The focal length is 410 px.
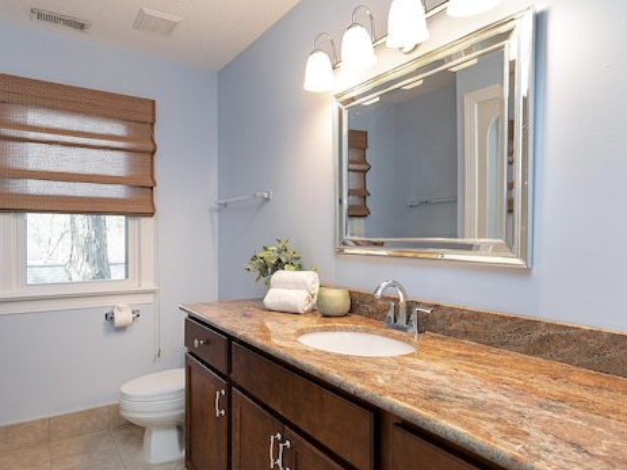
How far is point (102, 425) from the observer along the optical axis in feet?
7.97

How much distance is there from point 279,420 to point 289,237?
1.11 m

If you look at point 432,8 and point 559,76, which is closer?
point 559,76

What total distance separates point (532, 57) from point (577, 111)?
198mm

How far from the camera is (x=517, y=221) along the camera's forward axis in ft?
3.88

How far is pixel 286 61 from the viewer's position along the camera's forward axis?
2194 mm

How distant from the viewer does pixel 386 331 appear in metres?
1.41

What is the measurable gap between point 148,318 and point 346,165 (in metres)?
1.72

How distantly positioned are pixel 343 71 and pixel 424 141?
564mm

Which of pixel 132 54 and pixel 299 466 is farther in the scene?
pixel 132 54

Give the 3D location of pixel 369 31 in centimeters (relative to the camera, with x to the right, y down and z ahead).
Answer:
(21, -80, 166)

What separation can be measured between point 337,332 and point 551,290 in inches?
26.7

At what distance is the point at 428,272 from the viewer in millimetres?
1453

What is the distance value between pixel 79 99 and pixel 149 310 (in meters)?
1.37

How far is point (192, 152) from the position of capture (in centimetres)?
283

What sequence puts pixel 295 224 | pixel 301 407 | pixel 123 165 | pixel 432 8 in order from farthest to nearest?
pixel 123 165 → pixel 295 224 → pixel 432 8 → pixel 301 407

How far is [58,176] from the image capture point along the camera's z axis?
7.55 ft

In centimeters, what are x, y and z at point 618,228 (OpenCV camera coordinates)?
(70, -1, 101)

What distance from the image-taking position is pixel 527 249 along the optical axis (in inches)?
45.8

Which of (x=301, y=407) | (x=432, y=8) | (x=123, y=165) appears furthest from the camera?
(x=123, y=165)

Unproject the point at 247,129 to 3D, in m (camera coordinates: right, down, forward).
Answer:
(-0.42, -0.66, 2.57)

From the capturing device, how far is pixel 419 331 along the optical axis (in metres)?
1.41

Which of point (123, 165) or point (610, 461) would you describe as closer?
point (610, 461)
